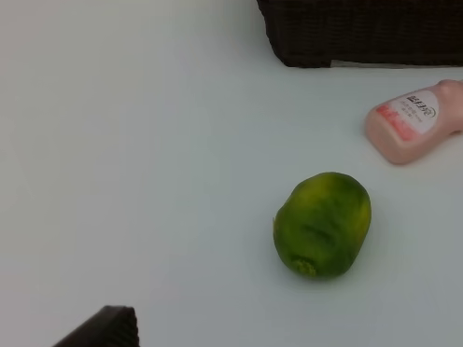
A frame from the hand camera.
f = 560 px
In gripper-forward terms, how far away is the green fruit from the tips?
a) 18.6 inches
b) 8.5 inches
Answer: b) 8.5 inches
